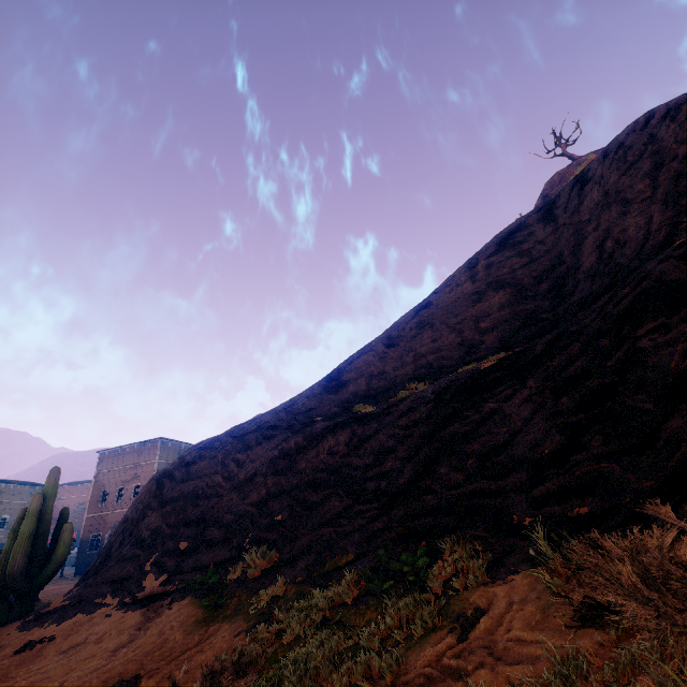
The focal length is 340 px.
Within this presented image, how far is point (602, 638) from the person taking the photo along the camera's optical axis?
2004mm

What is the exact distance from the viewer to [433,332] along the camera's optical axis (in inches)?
552

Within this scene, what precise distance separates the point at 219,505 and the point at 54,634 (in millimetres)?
4344

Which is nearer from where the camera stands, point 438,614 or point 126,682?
point 438,614

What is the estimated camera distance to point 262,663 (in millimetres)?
4000

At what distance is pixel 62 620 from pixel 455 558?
8.96 m

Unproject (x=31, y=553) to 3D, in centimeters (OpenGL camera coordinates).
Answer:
(-909, -612, -1002)

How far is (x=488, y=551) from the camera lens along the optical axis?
13.5ft

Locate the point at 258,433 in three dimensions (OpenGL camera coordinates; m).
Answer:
(-3.51, -3.68, -14.11)

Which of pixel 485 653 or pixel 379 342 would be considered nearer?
pixel 485 653

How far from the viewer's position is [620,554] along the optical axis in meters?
1.97

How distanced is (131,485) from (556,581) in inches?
1547

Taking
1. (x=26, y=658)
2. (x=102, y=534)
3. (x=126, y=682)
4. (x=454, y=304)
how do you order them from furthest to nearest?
(x=102, y=534) > (x=454, y=304) > (x=26, y=658) > (x=126, y=682)

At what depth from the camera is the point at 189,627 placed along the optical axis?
5.73 metres

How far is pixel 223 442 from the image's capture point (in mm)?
14594

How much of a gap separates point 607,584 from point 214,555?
9.13m

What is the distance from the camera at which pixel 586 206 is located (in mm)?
10773

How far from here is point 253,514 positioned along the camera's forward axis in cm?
955

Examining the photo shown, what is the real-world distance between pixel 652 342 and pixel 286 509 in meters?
8.45

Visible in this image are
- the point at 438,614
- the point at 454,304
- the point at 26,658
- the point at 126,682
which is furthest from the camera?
the point at 454,304

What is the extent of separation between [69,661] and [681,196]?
14419 mm

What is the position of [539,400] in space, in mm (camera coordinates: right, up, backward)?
(3339, -979, -5855)

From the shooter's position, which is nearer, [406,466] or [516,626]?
[516,626]
